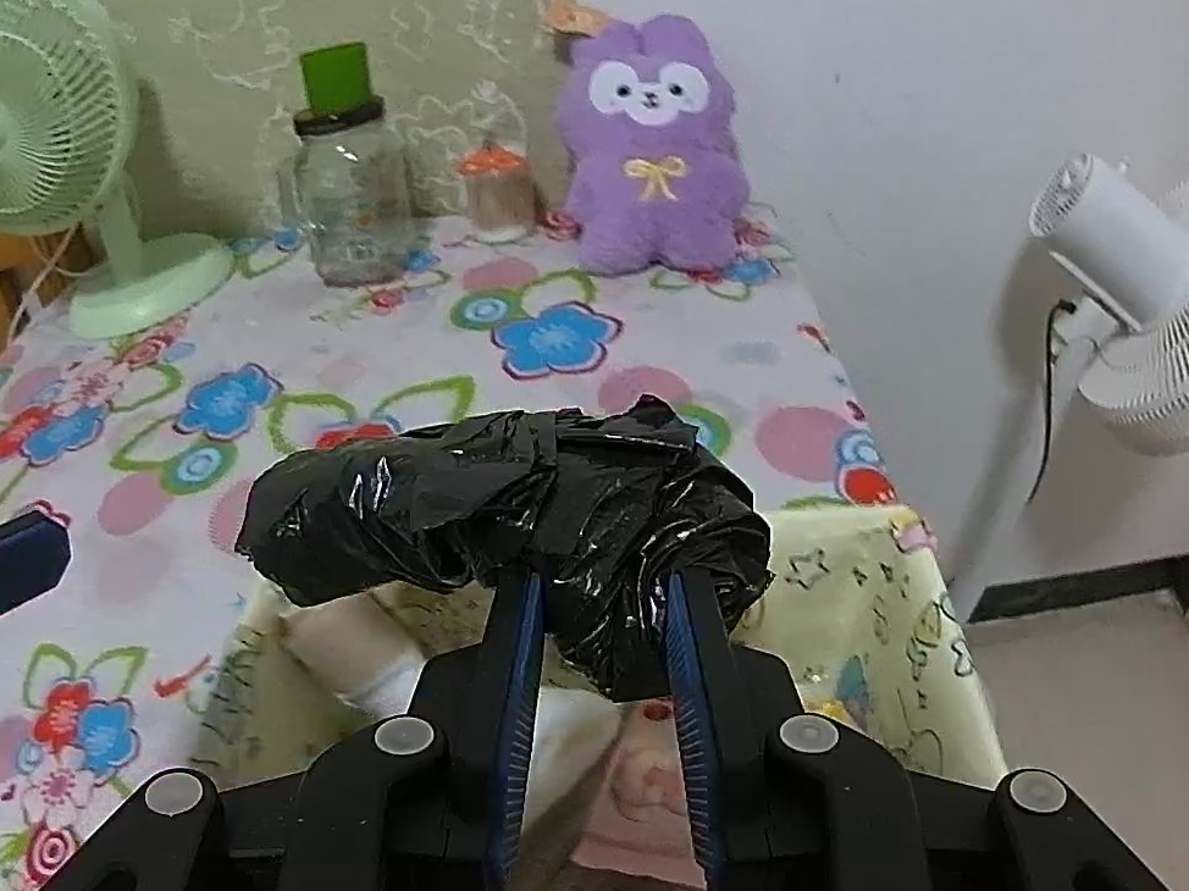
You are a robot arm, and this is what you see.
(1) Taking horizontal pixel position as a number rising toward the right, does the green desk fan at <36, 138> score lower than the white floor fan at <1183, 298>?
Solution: yes
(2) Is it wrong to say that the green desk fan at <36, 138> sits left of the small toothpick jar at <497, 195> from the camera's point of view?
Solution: no
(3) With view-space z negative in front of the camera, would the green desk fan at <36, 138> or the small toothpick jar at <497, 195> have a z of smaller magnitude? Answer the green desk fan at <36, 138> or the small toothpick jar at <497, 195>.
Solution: the green desk fan
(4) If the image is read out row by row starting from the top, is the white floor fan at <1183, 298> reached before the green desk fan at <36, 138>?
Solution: no
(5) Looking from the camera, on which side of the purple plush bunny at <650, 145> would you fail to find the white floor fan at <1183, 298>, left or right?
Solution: left
